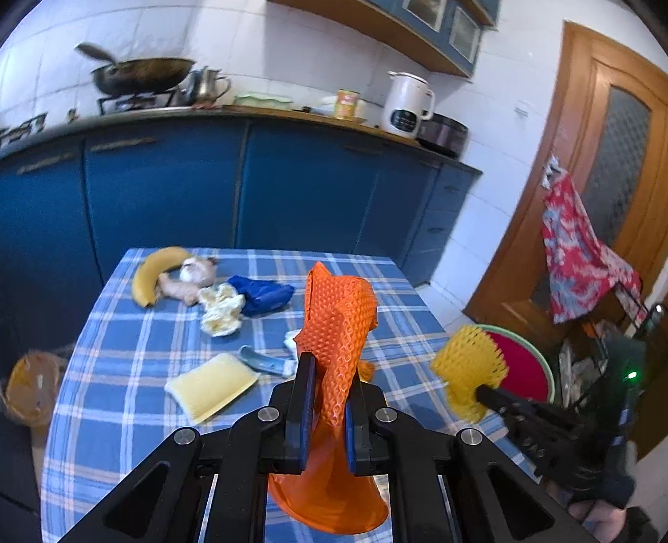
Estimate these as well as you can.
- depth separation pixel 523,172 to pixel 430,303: 16.6 in
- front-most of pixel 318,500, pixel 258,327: pixel 318,500
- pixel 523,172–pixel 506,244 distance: 15.8 in
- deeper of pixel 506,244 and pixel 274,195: pixel 506,244
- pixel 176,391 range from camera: 8.4 in
